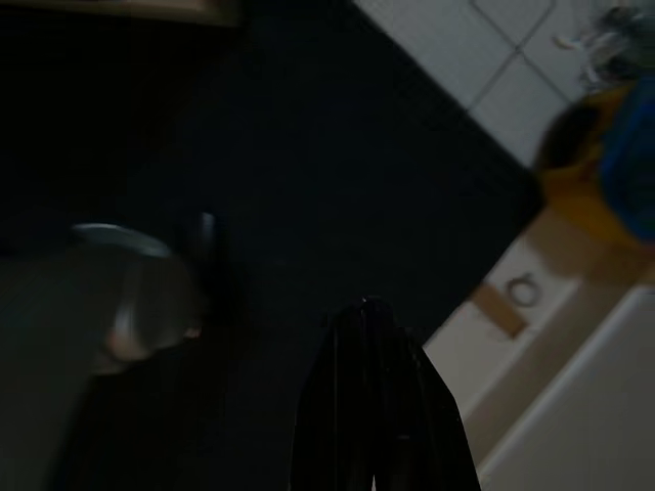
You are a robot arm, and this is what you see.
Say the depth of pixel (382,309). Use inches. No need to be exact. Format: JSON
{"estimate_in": 4}
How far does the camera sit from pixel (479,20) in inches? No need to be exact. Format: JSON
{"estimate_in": 25}
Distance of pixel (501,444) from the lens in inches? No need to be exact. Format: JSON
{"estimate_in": 23}
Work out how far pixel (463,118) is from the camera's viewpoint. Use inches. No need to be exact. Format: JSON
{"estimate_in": 26}
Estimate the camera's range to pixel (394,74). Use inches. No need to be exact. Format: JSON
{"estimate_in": 25}
